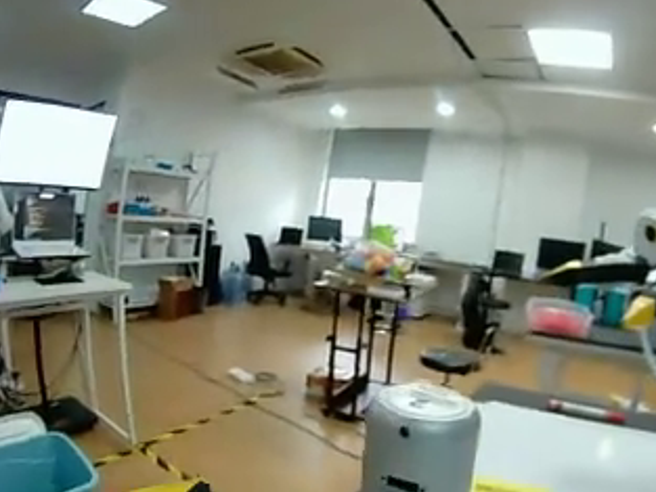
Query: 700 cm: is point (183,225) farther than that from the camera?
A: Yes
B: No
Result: B
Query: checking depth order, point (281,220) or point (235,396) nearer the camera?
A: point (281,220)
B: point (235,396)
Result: B
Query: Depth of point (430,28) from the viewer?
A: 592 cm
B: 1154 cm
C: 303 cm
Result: C
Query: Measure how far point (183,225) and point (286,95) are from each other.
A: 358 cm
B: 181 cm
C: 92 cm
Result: B
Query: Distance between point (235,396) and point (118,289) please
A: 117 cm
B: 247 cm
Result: A
